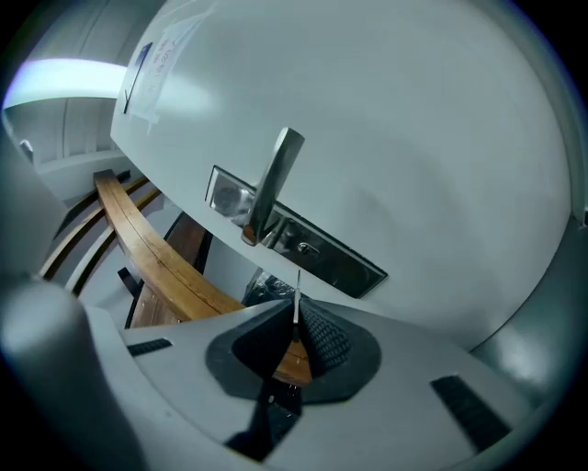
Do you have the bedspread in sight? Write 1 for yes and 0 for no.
0

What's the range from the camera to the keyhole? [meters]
0.212

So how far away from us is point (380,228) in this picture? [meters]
0.177

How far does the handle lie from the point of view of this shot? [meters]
0.120

